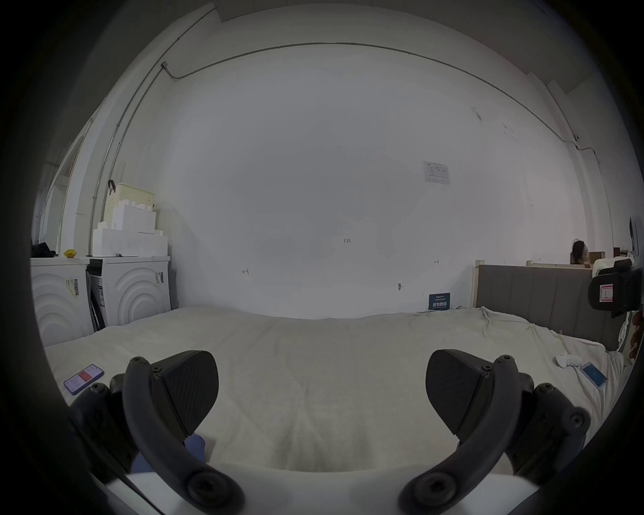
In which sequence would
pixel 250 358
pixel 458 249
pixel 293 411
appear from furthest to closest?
pixel 458 249 > pixel 250 358 > pixel 293 411

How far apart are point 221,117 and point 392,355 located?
1985mm

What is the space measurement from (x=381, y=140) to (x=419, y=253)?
827 mm

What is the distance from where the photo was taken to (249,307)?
1.16 metres

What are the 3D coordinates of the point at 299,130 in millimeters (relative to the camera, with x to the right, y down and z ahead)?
(-162, -904, 1152)

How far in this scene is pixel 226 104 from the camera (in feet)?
3.86

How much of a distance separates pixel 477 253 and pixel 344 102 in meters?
1.52

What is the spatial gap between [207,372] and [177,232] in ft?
5.14

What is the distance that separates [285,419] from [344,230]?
3.304 ft

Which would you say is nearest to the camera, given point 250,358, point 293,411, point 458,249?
point 293,411

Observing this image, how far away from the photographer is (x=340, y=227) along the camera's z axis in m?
1.15

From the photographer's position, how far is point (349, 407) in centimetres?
35.0

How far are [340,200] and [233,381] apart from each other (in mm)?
1072

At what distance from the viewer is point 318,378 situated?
474 mm

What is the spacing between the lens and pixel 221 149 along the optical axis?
1174mm

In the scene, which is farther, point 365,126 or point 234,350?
point 365,126

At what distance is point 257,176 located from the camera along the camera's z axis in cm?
116.3

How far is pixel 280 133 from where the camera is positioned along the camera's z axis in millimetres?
1157

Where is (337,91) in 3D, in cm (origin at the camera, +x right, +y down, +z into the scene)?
(11.8, -134.5, 113.9)

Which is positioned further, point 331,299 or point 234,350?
point 331,299

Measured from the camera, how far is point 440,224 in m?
1.12

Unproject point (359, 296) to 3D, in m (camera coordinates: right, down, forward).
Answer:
(0.226, 0.239, 1.137)
